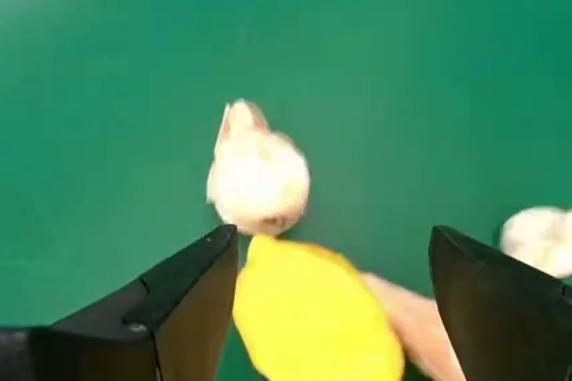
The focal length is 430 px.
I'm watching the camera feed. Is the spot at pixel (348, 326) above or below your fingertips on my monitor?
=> Below
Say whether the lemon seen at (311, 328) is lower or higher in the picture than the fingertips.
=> Lower
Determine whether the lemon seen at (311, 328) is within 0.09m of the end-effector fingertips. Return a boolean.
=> True
